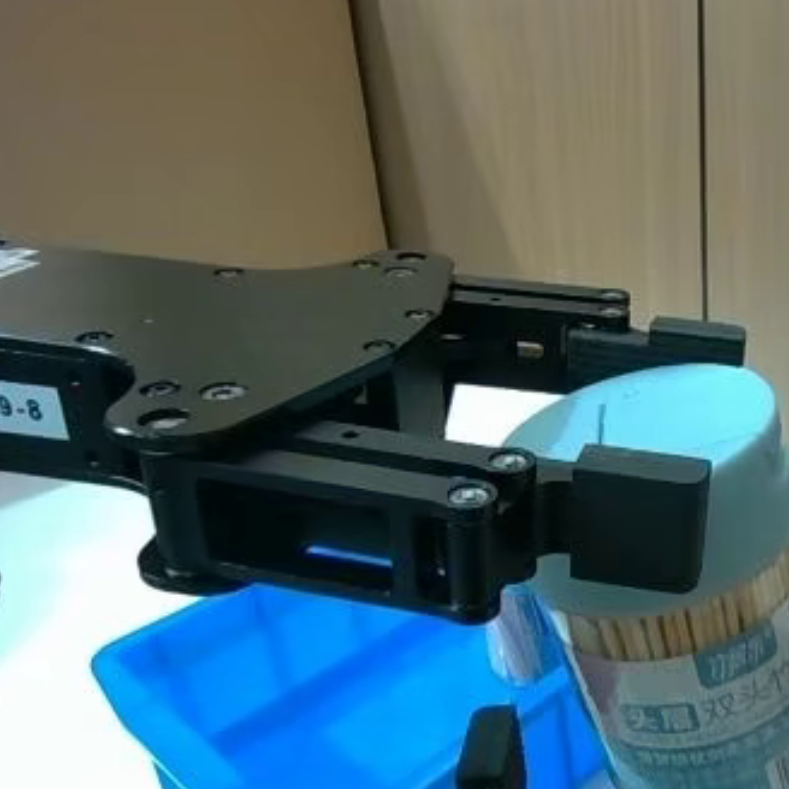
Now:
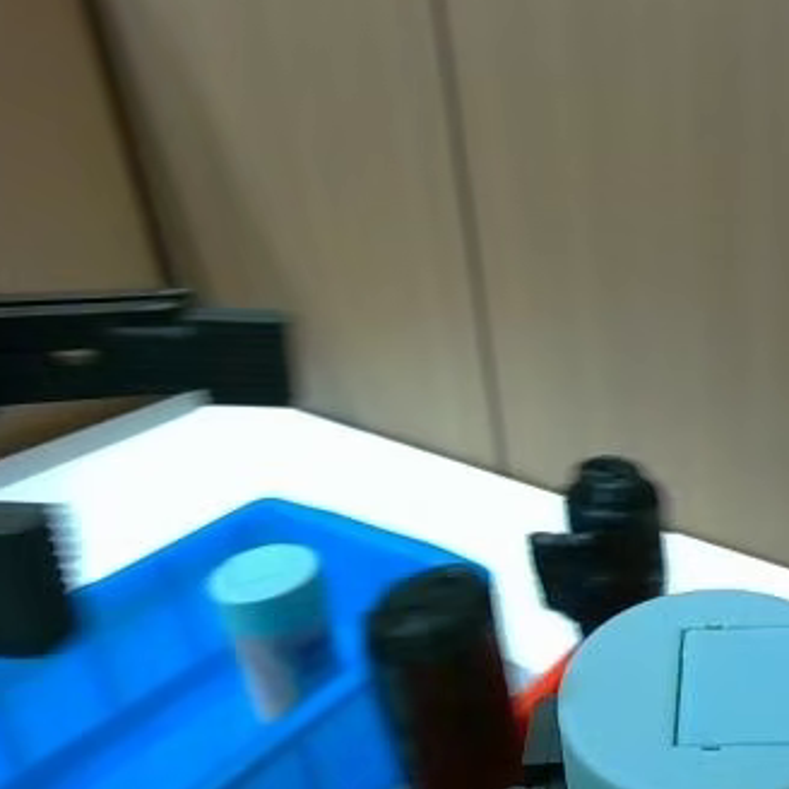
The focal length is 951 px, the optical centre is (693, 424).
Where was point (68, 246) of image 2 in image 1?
[315, 207]
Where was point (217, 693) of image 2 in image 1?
[453, 642]
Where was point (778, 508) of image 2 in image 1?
out of view
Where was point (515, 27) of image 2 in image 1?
[782, 18]
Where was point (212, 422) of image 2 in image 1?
hidden
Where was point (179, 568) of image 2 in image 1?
hidden
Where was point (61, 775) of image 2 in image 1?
[321, 701]
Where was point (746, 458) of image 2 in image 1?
out of view
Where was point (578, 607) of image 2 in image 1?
out of view
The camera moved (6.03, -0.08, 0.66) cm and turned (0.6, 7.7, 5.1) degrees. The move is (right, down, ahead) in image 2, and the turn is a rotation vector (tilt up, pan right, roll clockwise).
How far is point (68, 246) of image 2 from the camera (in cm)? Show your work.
Match in image 1: (315, 207)
Lens distortion: too large to triangulate
Depth ≈ 79.8 cm
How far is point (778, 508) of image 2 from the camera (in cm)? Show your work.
Match in image 1: out of view, so can't triangulate
Depth ≈ 57.8 cm
